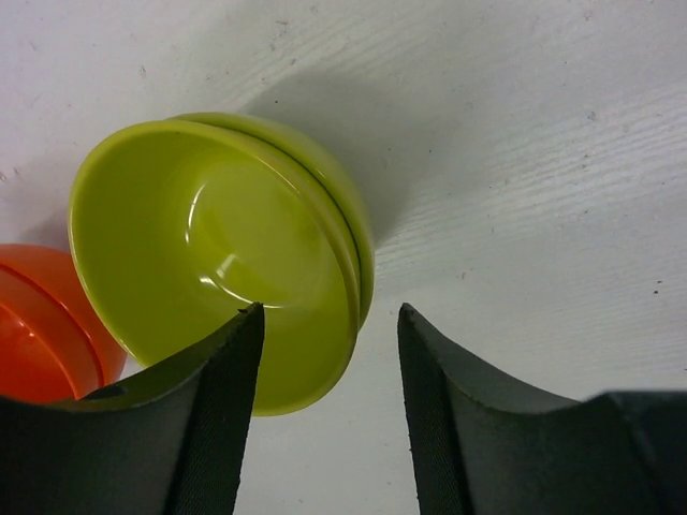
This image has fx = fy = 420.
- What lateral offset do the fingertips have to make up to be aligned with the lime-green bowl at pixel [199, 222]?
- 6.0 cm left
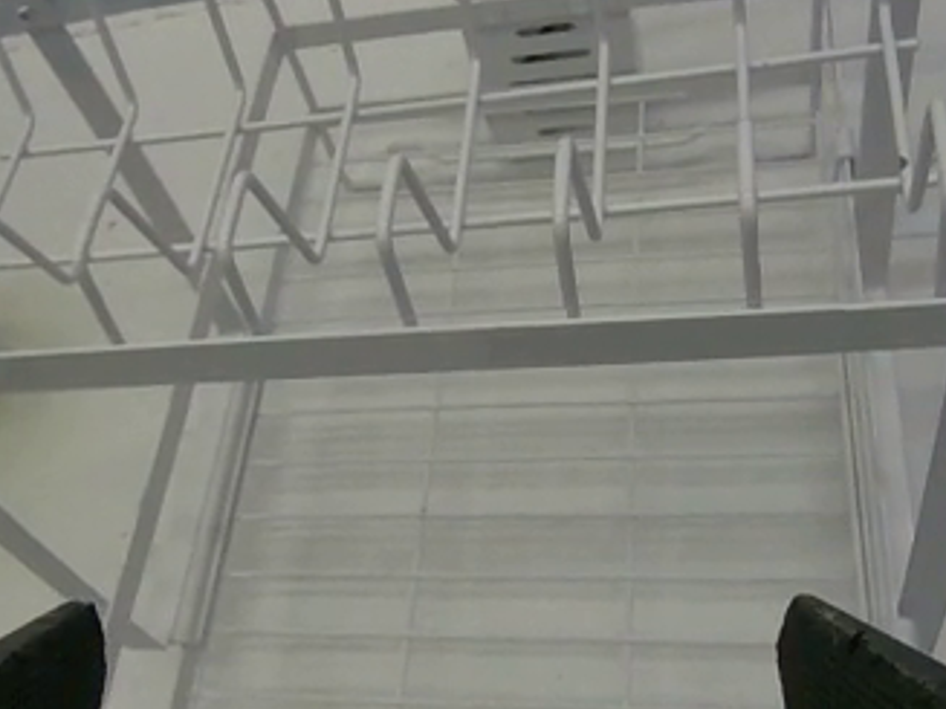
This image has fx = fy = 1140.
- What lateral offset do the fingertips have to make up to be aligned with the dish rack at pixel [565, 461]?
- 5.2 cm right
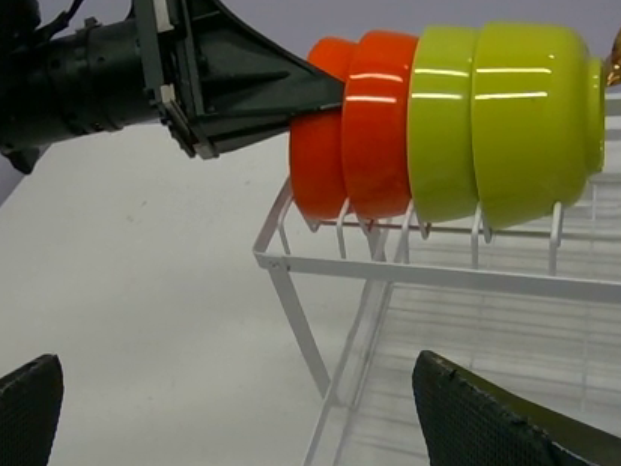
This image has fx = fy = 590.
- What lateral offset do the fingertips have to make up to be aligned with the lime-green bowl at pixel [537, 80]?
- 13.5 cm right
